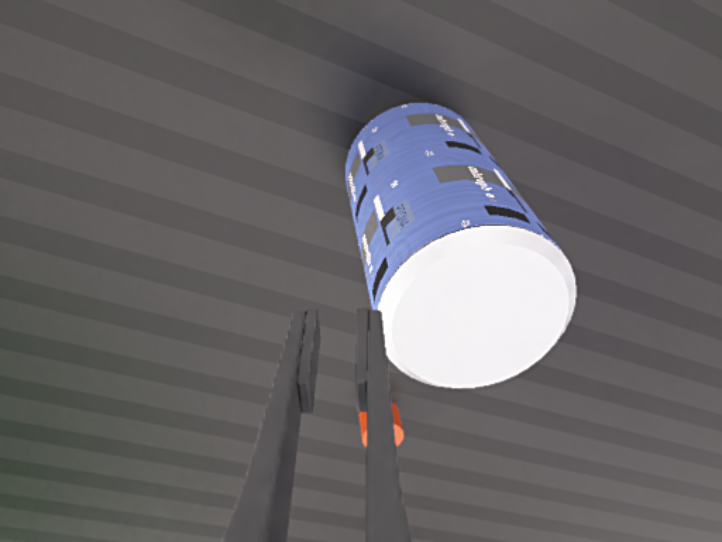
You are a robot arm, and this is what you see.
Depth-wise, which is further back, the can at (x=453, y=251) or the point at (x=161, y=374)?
the point at (x=161, y=374)
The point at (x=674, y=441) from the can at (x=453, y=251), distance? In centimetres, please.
35.0 cm
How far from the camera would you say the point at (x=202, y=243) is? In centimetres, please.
30.7 cm
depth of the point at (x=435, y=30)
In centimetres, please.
26.2 cm
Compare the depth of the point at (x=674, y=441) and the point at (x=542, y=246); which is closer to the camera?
the point at (x=542, y=246)
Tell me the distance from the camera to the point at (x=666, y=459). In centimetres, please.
44.9 cm
